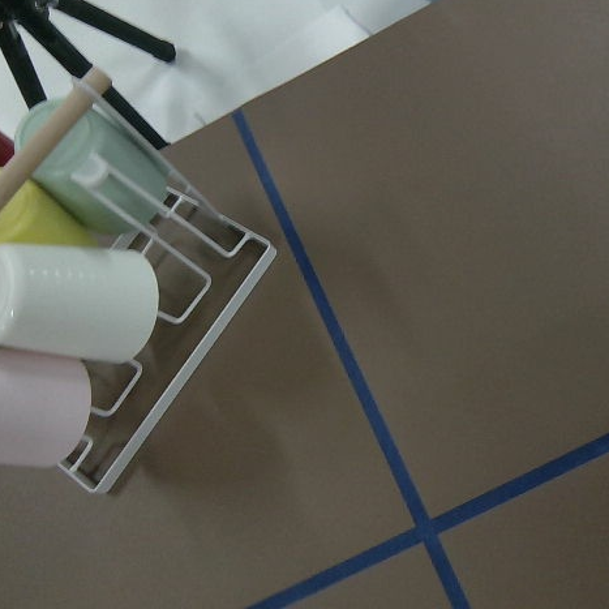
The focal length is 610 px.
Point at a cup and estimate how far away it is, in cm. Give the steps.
Position in the image: (84, 303)
Opposite edges: (59, 353), (66, 246)
Span in pixels = √((66 - 59)² + (353 - 246)²) = 107 px
Real span ≈ 6.3 cm
Distance from the camera = focal length × real span / span in pixels = 610 × 6.3 / 107 = 35.9 cm
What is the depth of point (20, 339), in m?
0.339
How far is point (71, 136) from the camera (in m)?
0.362
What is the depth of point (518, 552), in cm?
36.3
